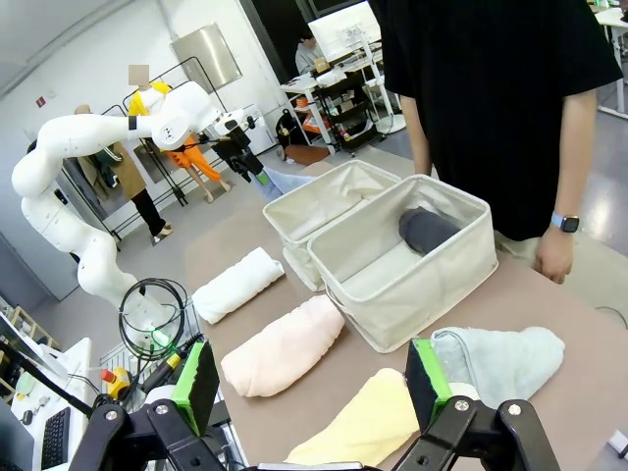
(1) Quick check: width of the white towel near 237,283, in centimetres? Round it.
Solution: 9 centimetres.
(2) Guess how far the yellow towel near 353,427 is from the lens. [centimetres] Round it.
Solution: 43 centimetres.
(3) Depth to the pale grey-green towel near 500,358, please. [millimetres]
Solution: 349 millimetres.
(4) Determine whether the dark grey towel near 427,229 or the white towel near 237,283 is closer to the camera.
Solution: The dark grey towel.
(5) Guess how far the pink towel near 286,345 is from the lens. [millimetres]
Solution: 586 millimetres.
